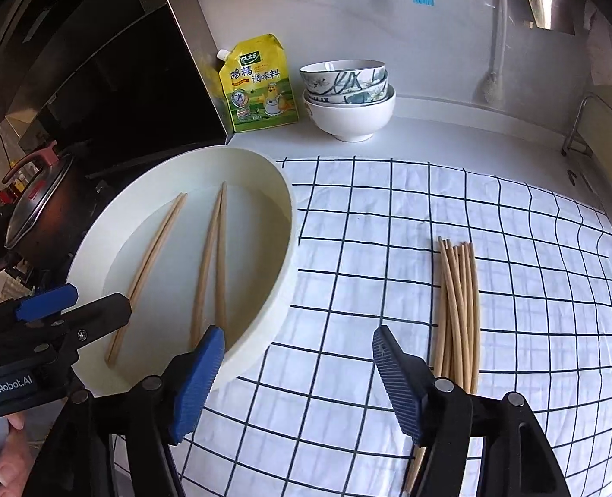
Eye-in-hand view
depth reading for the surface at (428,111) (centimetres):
38.0
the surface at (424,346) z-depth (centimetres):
19.7
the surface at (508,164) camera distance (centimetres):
30.8
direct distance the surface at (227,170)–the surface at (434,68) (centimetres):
36.2
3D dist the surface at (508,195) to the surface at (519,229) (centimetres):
4.2
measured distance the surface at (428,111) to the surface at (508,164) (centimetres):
16.1
